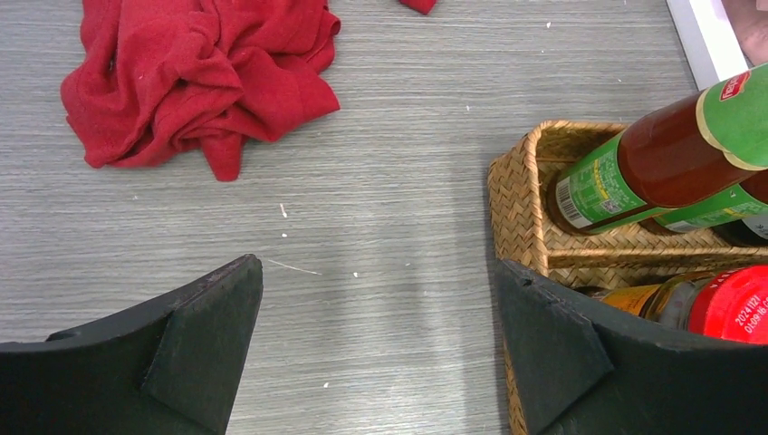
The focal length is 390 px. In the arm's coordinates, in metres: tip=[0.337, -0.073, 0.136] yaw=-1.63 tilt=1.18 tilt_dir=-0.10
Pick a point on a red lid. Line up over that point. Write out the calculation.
Red lid: at (729, 312)
Where the gripper would land: (363, 299)
Offset right in the picture ~ 0.126 m
Offset up in the picture ~ -0.019 m
Picture right, in the arm's axes = (cos(yaw), sin(yaw)) = (cos(-1.63), sin(-1.63)) = (-0.059, -0.998)
Picture up, in the arm's axes = (-sin(yaw), cos(yaw)) = (0.998, -0.059)
Move = offset right * picture right + offset up * picture up = 0.126 * (-0.059, -0.998) + (-0.019) * (0.998, -0.059) = (-0.026, -0.125) m
New position = tip + move = (0.337, -0.073) + (-0.026, -0.125) = (0.311, -0.198) m
Length of the move = sqrt((-0.026)**2 + (-0.125)**2) = 0.128 m
Lined up before the move (within 0.02 m)? 0.128 >= 0.02, so no
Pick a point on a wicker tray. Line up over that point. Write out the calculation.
Wicker tray: at (614, 258)
Where the gripper would land: (363, 299)
Offset right in the picture ~ 0.155 m
Offset up in the picture ~ 0.020 m
Picture right, in the arm's axes = (cos(yaw), sin(yaw)) = (cos(-1.63), sin(-1.63)) = (-0.059, -0.998)
Picture up, in the arm's axes = (-sin(yaw), cos(yaw)) = (0.998, -0.059)
Move = offset right * picture right + offset up * picture up = 0.155 * (-0.059, -0.998) + 0.020 * (0.998, -0.059) = (0.011, -0.156) m
New position = tip + move = (0.337, -0.073) + (0.011, -0.156) = (0.348, -0.229) m
Length of the move = sqrt(0.011**2 + (-0.156)**2) = 0.156 m
Lined up before the move (within 0.02 m)? 0.156 >= 0.02, so no
